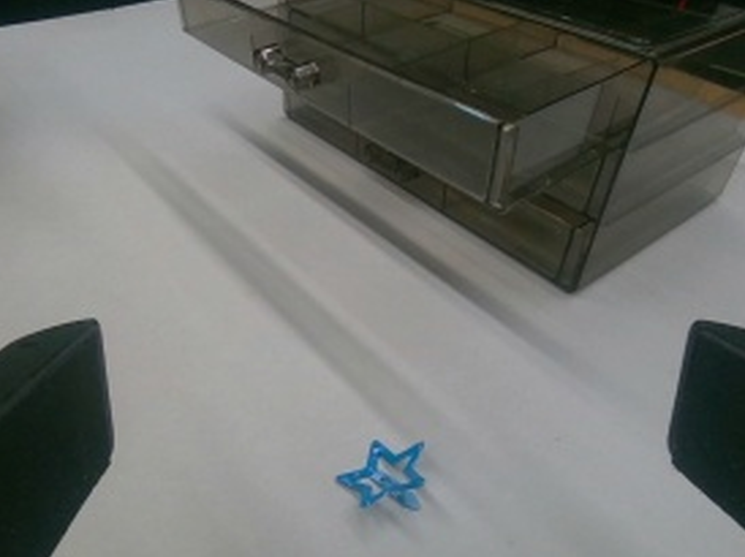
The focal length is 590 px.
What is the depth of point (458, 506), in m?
0.19
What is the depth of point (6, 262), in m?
0.28
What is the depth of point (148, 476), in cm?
19.8
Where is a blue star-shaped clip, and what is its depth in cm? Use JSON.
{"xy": [371, 484], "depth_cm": 19.4}
